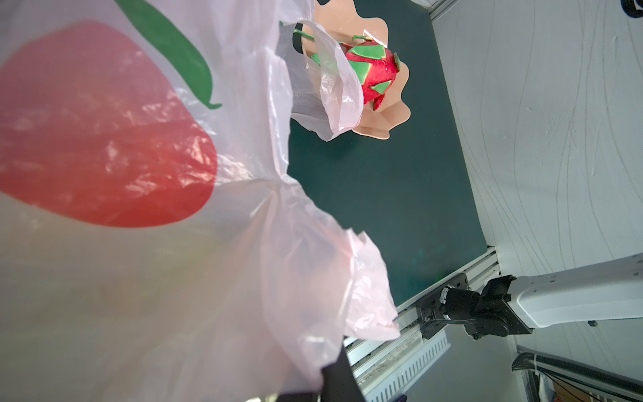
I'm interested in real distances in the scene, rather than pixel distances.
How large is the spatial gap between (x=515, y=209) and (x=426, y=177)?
0.966 ft

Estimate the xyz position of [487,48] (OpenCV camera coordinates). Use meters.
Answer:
(0.457, -0.374, 0.605)

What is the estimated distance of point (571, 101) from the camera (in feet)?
1.658

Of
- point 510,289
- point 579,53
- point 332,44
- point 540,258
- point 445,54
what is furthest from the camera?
point 445,54

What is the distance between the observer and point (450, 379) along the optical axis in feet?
1.529

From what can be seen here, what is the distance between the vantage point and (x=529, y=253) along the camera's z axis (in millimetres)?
600

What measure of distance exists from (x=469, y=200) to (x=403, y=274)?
35.2 cm

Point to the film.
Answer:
(174,278)

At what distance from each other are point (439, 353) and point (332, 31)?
61.8 centimetres

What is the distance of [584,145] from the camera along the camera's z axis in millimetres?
499

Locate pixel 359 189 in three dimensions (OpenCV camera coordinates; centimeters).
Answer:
(7.7, -1.2, 41.5)

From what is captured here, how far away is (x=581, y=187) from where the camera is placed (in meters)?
0.510

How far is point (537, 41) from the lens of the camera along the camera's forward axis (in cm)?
53.1

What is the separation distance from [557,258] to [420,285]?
1.313ft

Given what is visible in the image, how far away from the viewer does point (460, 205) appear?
60.2 cm

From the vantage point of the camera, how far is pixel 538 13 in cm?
52.3

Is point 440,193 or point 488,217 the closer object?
point 440,193

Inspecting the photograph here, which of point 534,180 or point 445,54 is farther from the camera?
point 445,54
